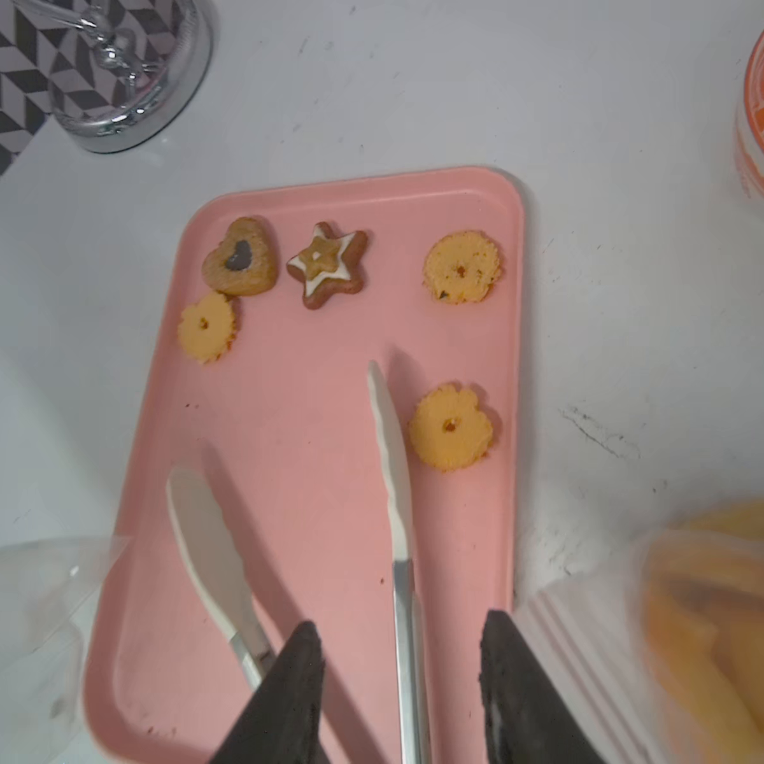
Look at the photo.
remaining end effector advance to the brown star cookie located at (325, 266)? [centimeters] 19
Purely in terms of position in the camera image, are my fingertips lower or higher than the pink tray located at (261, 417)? Lower.
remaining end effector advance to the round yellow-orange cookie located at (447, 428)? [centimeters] 12
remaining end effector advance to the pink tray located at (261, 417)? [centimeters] 15
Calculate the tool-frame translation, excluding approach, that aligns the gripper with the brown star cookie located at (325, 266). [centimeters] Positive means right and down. [-3, -4]
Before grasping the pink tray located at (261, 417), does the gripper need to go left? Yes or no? Yes.
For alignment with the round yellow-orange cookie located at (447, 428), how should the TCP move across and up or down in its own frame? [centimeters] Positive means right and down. [+3, +2]
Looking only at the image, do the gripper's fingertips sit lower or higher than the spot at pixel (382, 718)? Higher.
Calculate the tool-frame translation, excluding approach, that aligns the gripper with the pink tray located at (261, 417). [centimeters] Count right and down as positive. [-7, +3]
